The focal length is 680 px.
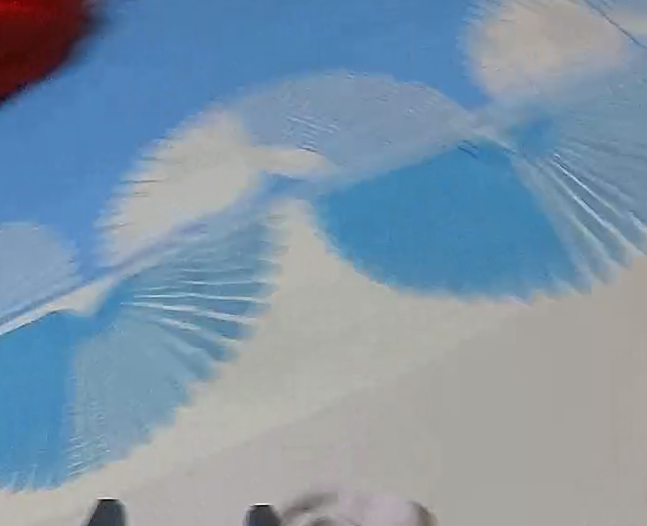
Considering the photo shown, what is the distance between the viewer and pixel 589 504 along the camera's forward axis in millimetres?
234

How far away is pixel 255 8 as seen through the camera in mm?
670

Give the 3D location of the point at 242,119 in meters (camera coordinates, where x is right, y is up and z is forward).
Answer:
(-0.058, 0.109, 0.514)

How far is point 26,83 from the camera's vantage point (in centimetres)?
75.1

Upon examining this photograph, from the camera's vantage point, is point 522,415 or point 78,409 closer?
point 522,415

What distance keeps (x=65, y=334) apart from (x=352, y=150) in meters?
0.216

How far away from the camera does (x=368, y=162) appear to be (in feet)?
1.385

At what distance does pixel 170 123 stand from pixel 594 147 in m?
0.337

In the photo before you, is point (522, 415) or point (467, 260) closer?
point (522, 415)

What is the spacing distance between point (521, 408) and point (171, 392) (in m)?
0.175

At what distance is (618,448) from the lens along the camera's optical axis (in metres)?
0.246

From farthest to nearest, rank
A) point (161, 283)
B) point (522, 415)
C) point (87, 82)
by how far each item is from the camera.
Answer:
1. point (87, 82)
2. point (161, 283)
3. point (522, 415)

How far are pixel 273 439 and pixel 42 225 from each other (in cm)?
30.7

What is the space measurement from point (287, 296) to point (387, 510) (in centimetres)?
14.1

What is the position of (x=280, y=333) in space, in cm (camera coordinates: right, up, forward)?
(-2.2, -3.6, 34.6)

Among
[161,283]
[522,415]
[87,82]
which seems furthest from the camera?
[87,82]

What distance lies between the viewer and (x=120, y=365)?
368 mm

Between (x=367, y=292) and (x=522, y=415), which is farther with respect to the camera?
(x=367, y=292)

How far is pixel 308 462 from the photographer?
0.287m

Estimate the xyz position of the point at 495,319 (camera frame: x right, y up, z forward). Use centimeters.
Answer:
(8.0, -2.4, 31.0)

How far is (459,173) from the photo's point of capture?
1.277ft

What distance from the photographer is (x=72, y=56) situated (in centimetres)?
77.3

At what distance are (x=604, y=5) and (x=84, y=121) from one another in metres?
0.471
